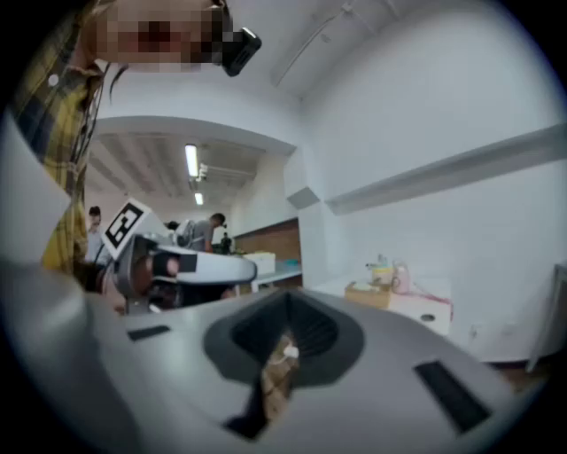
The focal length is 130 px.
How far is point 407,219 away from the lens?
2.456 ft

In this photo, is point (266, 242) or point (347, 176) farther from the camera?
point (266, 242)

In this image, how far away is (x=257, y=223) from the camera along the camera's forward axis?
9.806 feet

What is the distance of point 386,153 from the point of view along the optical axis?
71.6 cm

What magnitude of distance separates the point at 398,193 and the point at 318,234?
76.6 cm

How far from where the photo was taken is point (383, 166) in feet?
2.46

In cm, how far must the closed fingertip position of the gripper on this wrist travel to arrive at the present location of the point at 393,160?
102.5

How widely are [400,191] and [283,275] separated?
1.32 metres

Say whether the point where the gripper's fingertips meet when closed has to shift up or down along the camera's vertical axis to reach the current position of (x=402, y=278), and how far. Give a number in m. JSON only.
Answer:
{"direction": "down", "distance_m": 0.229}

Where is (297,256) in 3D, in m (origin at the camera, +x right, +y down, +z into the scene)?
(0.174, 0.487, 1.937)

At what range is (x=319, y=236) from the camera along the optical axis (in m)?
1.27

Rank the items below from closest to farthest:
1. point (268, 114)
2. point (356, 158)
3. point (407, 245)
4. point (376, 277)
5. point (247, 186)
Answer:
point (376, 277), point (407, 245), point (356, 158), point (268, 114), point (247, 186)

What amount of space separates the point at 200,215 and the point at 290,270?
5.40 m

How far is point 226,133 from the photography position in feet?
3.34

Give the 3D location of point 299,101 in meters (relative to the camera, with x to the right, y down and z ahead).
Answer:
(0.209, -1.776, 1.539)

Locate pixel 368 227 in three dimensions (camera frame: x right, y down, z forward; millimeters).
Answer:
(697, 31, 1011)

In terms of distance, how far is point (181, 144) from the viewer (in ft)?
7.08

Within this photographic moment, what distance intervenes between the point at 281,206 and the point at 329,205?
0.93 meters

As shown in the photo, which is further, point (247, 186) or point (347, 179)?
point (247, 186)

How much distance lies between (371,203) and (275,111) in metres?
1.40

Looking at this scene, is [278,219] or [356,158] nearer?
[356,158]

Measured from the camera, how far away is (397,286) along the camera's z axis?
21.12 inches

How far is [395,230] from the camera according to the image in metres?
0.82

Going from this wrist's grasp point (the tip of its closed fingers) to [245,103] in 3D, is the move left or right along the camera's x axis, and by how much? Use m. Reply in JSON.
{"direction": "left", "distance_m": 0.391}

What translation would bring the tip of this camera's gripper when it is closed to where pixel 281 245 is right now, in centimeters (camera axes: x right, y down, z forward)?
(-6.7, 32.6, 223.5)

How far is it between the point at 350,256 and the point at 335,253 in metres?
0.15

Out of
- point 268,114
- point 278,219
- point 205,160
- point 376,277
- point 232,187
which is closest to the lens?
point 376,277
